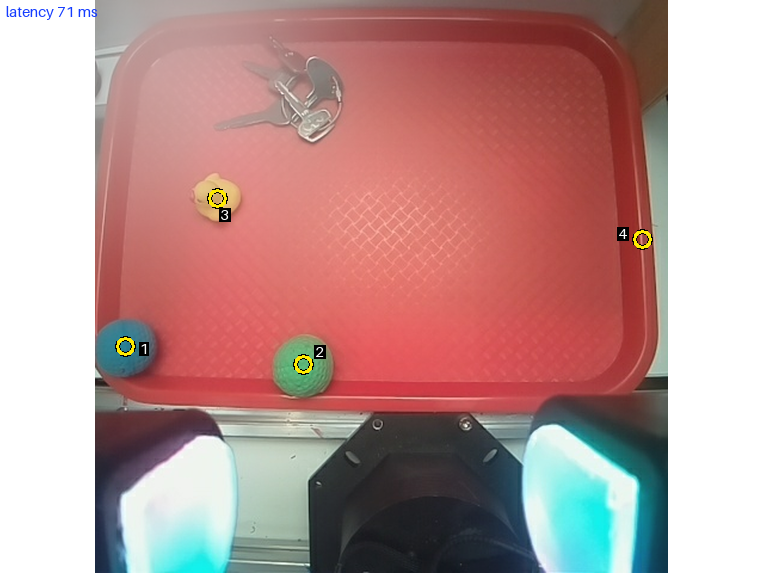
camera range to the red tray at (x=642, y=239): 27.3 centimetres
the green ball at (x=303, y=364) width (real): 3.8 centimetres
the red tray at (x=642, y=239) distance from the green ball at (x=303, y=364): 25.5 centimetres
